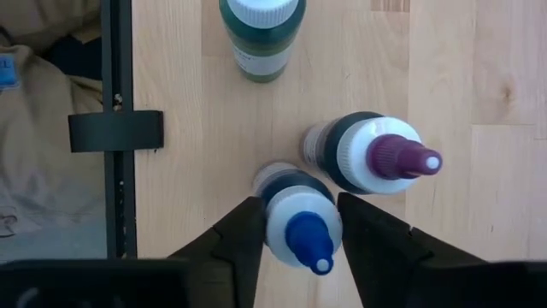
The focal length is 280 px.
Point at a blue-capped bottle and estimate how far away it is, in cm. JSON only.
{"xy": [304, 222], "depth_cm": 8.6}
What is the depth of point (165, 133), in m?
0.176
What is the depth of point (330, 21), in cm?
17.9
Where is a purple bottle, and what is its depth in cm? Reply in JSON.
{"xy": [365, 149], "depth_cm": 9.2}
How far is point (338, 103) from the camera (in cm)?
18.2
